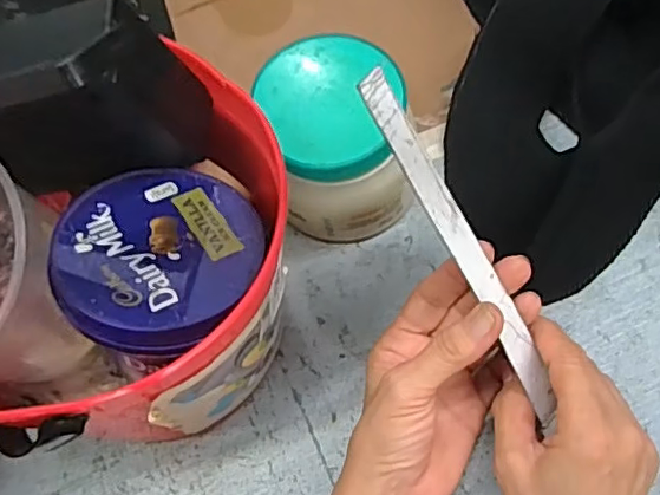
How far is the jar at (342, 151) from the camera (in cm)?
42.9
